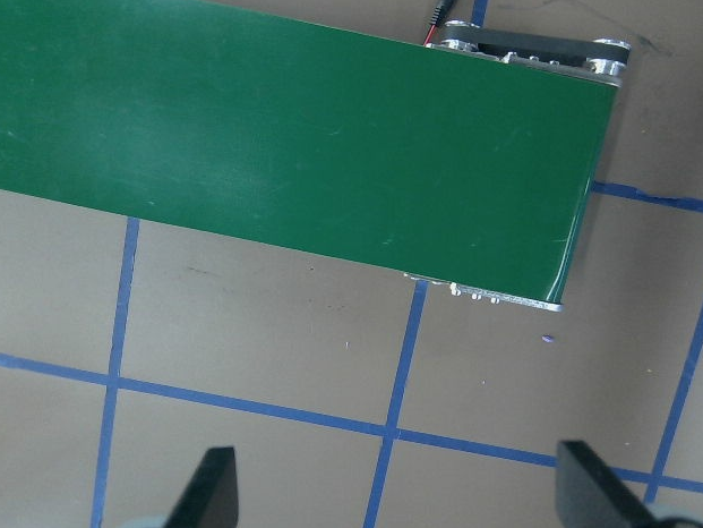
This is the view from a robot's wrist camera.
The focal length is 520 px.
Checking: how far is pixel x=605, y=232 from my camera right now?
Approximately 42.8 centimeters

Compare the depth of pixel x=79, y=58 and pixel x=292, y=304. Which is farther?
Pixel x=292, y=304

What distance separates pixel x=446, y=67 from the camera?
Approximately 34.2 centimeters

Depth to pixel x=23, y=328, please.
Approximately 45.2 centimeters

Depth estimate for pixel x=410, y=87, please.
Approximately 34.5 centimeters

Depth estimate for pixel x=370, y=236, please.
Approximately 35.9 centimeters

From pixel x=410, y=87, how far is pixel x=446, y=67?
Approximately 2.7 centimeters

